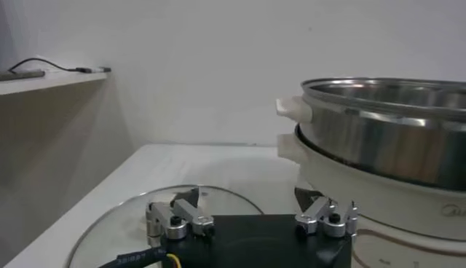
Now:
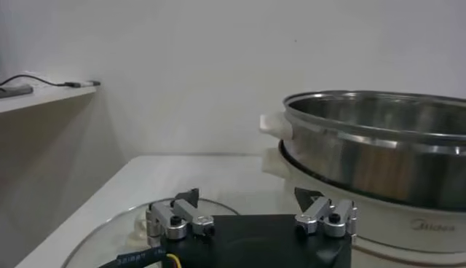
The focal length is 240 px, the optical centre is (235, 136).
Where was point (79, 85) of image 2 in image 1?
[90, 71]
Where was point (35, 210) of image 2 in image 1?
[45, 197]
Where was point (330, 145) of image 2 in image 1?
[352, 125]
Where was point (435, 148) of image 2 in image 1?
out of view
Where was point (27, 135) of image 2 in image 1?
[38, 122]
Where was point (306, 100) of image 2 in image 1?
[324, 85]
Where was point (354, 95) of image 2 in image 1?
[375, 82]
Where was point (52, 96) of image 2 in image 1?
[63, 80]
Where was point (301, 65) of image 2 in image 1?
[315, 54]
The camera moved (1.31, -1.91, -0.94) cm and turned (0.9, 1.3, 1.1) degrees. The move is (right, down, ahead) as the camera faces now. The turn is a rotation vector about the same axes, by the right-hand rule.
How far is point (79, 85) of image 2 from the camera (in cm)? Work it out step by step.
In image 1: (90, 71)
Lens distortion: small
Without the rotation = (90, 71) rotated by (-0.9, -1.3, -1.1) degrees = (82, 77)
Shift in y = 77 − 85 = -8 px, too small to triangulate
Estimated depth ≈ 62.4 cm
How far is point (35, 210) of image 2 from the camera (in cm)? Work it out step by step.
In image 1: (45, 197)
Lens distortion: small
Without the rotation = (45, 197) rotated by (-0.9, -1.3, -1.1) degrees = (36, 206)
Shift in y = 206 − 210 = -4 px, too small to triangulate
Estimated depth ≈ 80.9 cm
